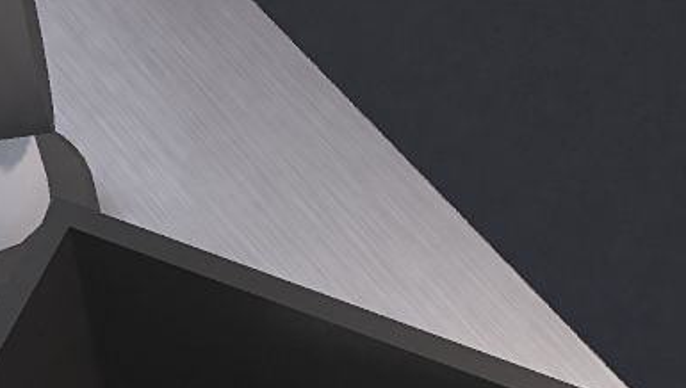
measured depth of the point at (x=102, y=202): 21 inches.
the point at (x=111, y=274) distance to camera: 14 inches.
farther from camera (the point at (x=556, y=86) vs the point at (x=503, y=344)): The point at (x=556, y=86).
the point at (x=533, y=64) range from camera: 32 inches.
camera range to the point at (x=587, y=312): 37 inches.
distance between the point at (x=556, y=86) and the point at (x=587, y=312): 10 inches.
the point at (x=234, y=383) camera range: 17 inches.
